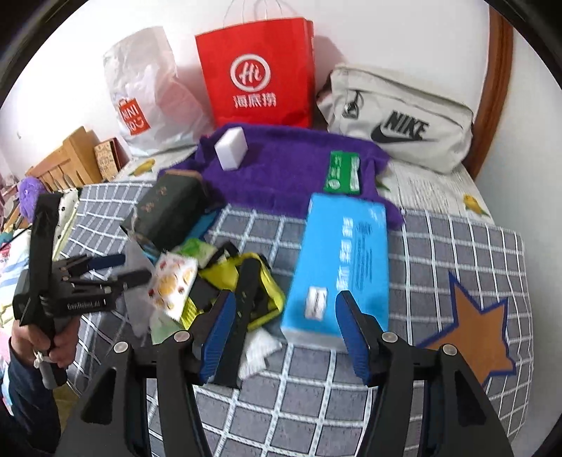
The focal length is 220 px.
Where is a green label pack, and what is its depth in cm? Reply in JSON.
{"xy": [344, 172], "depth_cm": 34.4}
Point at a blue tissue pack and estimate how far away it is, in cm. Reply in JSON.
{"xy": [341, 267], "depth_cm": 18.3}
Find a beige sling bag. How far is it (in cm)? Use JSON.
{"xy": [400, 130], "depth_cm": 33.6}
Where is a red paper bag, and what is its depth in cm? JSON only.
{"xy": [256, 74], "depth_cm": 34.1}
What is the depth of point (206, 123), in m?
0.459
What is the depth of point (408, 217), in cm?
27.9
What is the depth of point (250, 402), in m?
0.164
